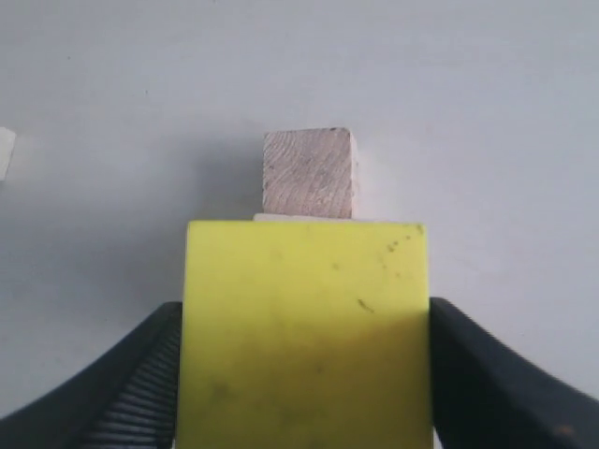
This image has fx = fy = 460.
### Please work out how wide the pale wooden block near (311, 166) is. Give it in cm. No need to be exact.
5 cm

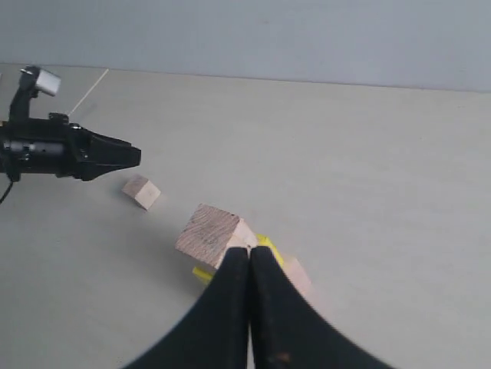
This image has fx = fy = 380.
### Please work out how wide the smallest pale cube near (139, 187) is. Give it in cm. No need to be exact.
4 cm

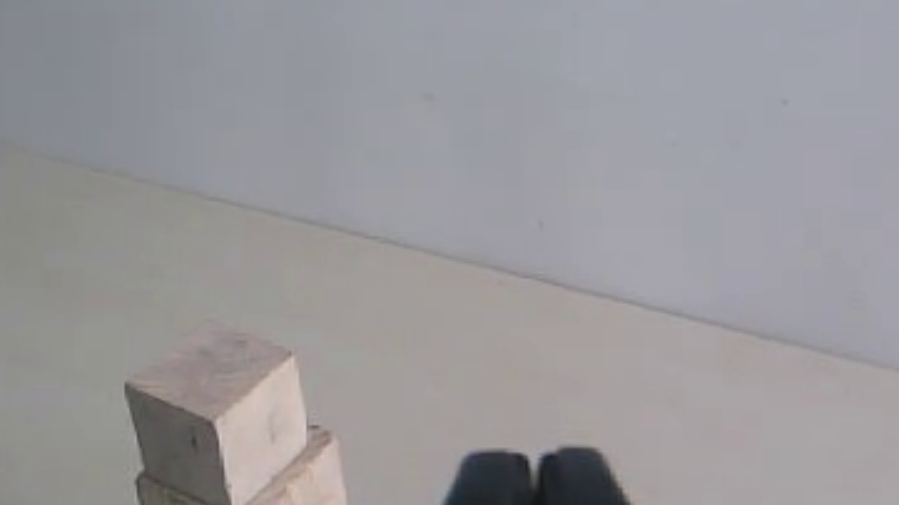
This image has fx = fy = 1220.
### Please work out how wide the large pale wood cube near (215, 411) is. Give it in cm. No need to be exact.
6 cm

